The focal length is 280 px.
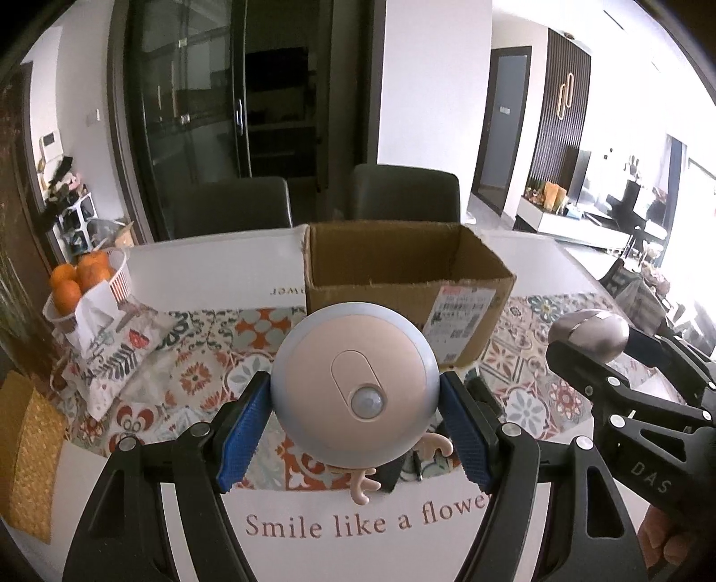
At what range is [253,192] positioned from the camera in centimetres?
66.6

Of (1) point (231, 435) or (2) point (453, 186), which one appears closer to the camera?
(1) point (231, 435)

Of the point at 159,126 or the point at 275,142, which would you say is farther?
the point at 275,142

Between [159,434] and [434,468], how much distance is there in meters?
0.349

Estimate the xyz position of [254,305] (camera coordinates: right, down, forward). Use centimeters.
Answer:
(-17.4, 0.1, 45.7)

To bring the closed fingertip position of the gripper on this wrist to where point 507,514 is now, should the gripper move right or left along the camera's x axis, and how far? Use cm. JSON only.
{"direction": "right", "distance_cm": 3.4}

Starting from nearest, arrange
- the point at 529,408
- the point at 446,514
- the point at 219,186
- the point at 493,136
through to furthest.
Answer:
the point at 446,514, the point at 529,408, the point at 219,186, the point at 493,136

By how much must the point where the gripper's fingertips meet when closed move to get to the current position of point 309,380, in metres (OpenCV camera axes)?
(-0.016, -0.007, -0.034)

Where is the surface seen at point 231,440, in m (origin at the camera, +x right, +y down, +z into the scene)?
(-0.037, 0.041, 0.069)

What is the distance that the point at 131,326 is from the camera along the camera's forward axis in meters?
0.324

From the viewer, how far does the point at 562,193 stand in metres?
1.887

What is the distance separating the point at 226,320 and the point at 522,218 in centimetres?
287.5

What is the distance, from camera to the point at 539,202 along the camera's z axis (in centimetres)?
210.5

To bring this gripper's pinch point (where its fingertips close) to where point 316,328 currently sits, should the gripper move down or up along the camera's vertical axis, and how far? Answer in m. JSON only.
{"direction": "up", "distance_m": 0.025}

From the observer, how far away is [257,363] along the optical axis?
1.206ft

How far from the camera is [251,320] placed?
1.408ft

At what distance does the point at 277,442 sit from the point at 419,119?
4.939 feet

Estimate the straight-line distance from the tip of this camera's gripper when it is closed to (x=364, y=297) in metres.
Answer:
0.136

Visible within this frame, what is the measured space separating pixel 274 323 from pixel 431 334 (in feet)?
0.806

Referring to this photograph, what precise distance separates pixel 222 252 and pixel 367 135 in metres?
1.064

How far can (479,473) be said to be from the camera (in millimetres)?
64

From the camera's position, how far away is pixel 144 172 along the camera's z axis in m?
1.198

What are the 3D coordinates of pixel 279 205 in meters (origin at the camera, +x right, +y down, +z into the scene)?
(-0.201, -0.264, 0.681)

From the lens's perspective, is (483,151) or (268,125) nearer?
(268,125)

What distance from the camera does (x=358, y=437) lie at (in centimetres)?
9.1

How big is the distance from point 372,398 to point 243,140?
1600 millimetres

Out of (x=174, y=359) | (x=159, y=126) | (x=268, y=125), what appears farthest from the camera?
(x=268, y=125)
